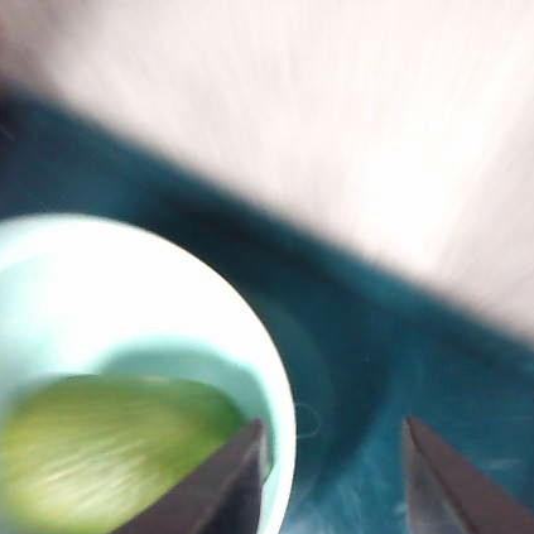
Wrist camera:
<question>Which lateral direction increases the gripper's distance from the green avocado located at (94, 455)?</question>
<answer>right</answer>
<question>Based on this camera view, which vertical direction (up or down) moves the gripper away from the green avocado located at (94, 455)?</question>
<answer>up</answer>
